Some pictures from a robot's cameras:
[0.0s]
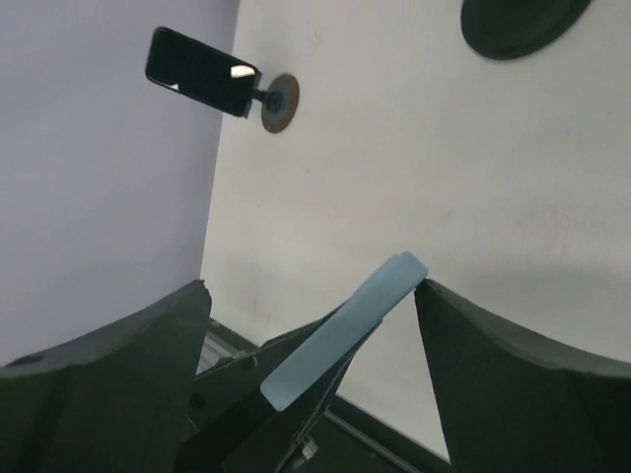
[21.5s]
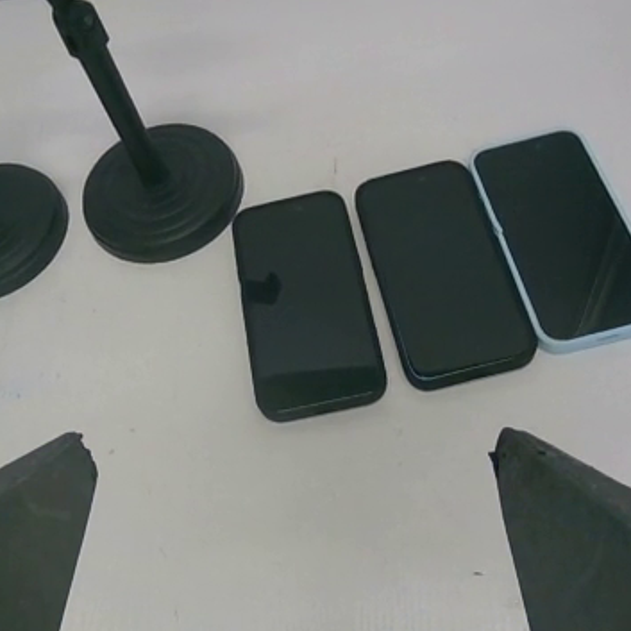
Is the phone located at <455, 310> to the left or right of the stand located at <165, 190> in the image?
right

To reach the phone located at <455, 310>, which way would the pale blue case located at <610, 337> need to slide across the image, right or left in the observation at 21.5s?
left

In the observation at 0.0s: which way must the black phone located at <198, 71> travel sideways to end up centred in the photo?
right

